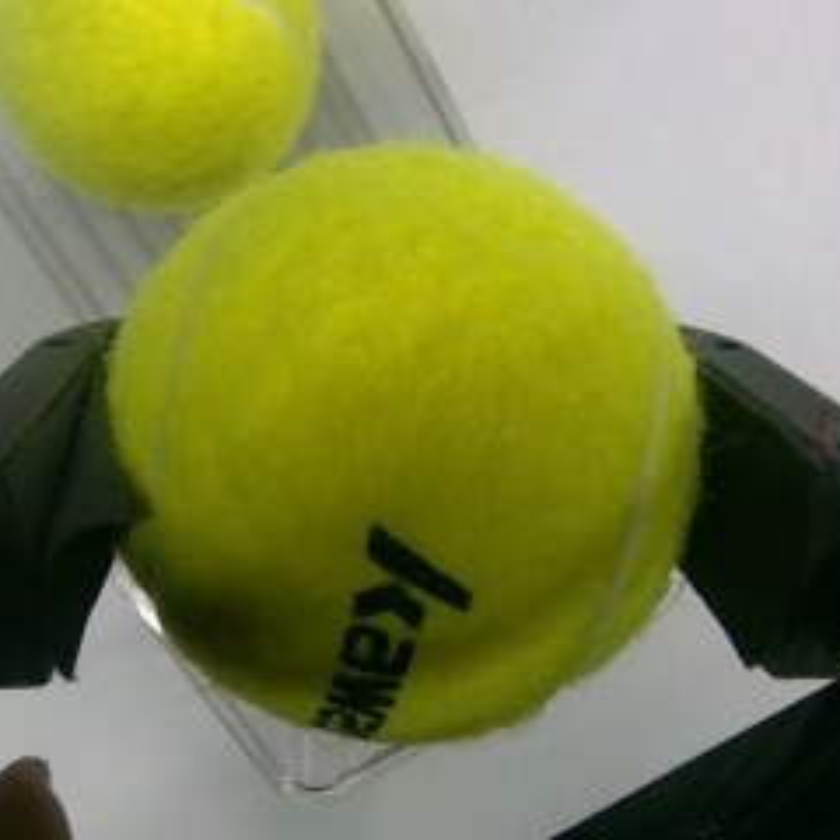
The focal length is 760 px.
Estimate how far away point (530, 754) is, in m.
0.257
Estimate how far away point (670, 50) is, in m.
0.200
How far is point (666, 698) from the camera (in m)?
0.255
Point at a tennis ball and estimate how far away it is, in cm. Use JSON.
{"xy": [152, 92], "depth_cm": 13.2}
